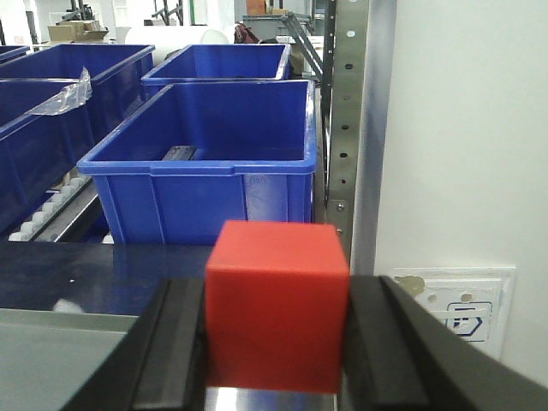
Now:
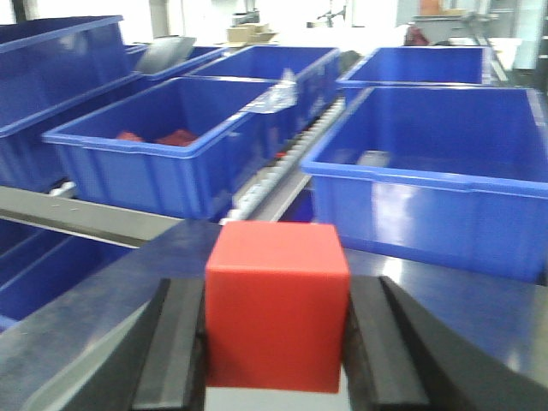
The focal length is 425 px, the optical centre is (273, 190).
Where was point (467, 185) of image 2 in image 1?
[231, 169]
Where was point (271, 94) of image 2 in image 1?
[64, 94]
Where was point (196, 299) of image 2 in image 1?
on the gripper
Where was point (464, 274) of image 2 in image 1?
hidden
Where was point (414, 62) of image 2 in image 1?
[228, 59]
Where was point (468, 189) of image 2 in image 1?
[233, 173]
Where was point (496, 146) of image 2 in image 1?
[290, 133]
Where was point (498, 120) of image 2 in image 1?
[289, 109]
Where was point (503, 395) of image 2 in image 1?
on the gripper
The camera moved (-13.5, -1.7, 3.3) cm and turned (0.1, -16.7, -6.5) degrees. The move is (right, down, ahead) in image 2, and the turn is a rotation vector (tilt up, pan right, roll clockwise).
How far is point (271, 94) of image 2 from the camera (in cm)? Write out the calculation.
In image 1: (64, 94)
Lens distortion: small
Without the rotation = (64, 94) rotated by (-0.1, 16.7, 6.5) degrees = (212, 89)
Shift in x = 212 - 271 = -59 px
Pixels from centre = 212 - 273 = -61 px
Depth = (focal length · move right - pixels from centre · move ahead) / shift = (425 · (-13.5) - (-61) · 3.3) / (-59) = (-5737.5 - (-201.3)) / (-59) = -5536.2 / (-59) = 93.8 cm
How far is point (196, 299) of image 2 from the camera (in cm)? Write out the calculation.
In image 1: it moves with the camera, so can't triangulate
Depth by eye ≈ 10.5 cm
